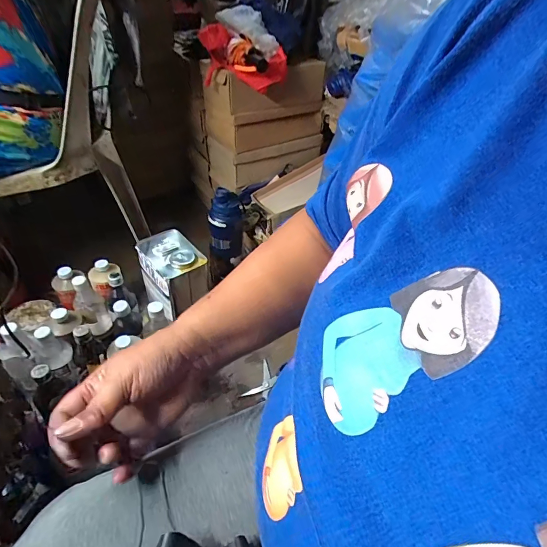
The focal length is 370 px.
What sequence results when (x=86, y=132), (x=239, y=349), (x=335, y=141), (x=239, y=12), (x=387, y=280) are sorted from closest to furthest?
(x=387, y=280), (x=239, y=349), (x=86, y=132), (x=335, y=141), (x=239, y=12)

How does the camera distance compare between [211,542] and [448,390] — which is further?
[211,542]

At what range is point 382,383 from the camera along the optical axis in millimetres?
163

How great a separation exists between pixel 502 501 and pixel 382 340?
0.070m

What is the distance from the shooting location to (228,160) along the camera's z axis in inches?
45.87

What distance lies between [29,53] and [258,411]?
75.8 centimetres

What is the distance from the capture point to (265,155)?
1121mm

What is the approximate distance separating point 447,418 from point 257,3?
3.812 ft

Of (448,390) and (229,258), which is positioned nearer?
(448,390)

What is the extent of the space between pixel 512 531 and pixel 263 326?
0.808 feet

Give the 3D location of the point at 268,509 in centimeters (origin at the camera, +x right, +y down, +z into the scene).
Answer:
(-0.3, 13.8, 22.0)

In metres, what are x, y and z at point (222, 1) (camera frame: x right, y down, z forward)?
(-0.301, -1.606, 2.211)

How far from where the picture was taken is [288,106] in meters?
1.076

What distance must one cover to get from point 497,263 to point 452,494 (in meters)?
0.089

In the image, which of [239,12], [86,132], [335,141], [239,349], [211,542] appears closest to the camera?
[211,542]

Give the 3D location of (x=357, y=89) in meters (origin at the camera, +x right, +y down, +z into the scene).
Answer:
(0.177, -0.388, 0.790)

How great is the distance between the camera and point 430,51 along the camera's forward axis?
0.634ft

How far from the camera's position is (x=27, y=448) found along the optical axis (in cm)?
64.1

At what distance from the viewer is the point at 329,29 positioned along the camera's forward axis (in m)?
1.038

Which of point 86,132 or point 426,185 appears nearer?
point 426,185

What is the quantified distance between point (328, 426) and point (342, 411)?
0.012 meters

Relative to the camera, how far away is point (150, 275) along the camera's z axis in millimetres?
859

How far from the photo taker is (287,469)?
0.219 metres
